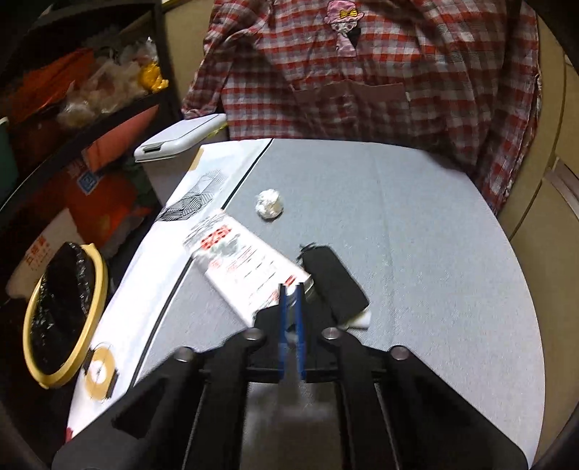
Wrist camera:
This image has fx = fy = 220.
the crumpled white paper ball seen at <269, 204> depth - 9.2 in
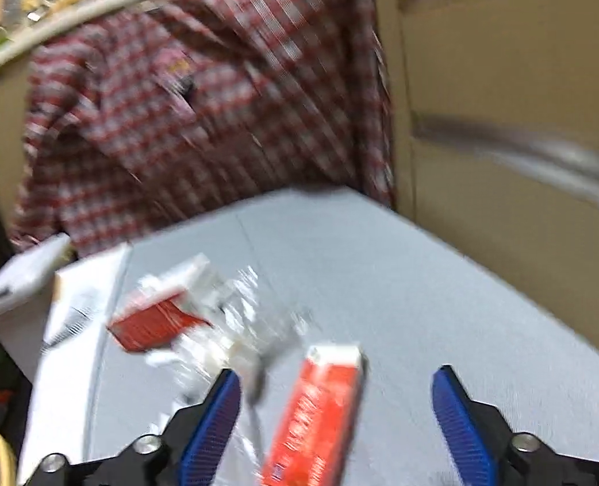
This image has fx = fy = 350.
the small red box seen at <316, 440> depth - 6.5 in
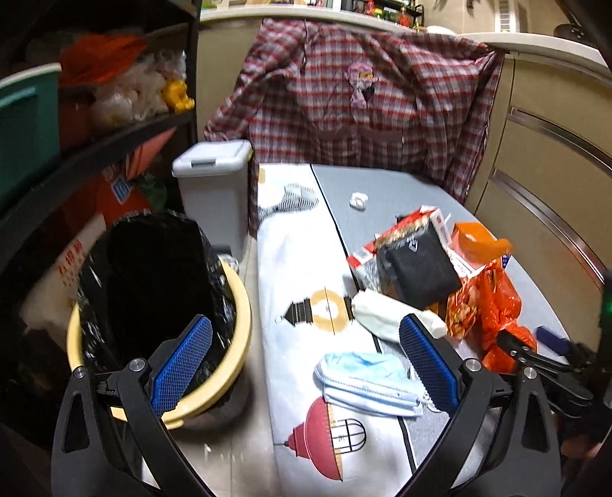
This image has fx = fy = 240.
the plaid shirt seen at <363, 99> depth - 23.4 in
